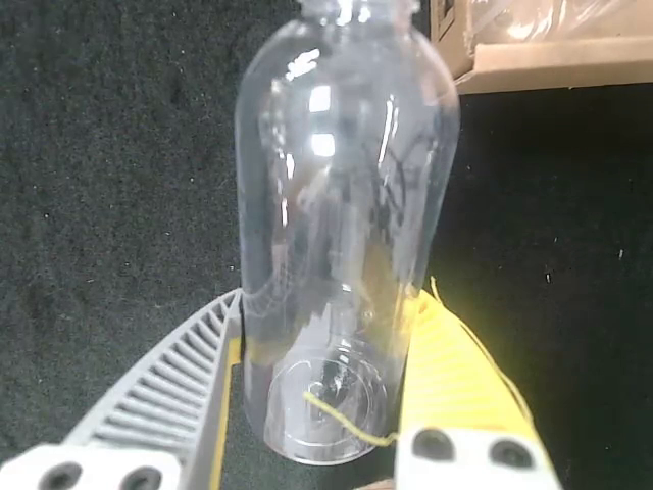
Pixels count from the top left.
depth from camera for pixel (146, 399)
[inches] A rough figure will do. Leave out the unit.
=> 4
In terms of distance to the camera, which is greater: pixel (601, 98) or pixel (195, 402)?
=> pixel (601, 98)
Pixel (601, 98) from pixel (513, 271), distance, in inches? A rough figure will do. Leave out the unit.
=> 3
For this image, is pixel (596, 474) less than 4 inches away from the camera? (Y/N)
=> N
